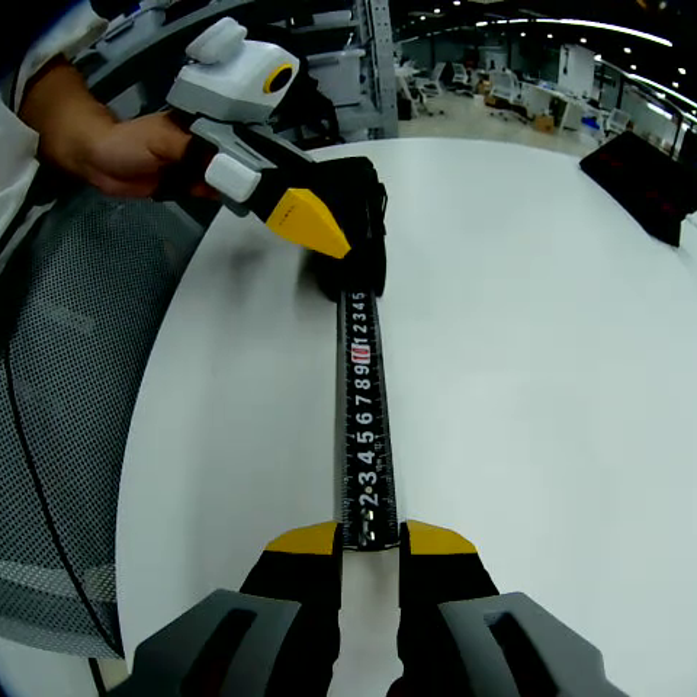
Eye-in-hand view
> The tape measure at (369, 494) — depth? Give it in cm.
12
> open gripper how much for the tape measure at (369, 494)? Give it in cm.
2
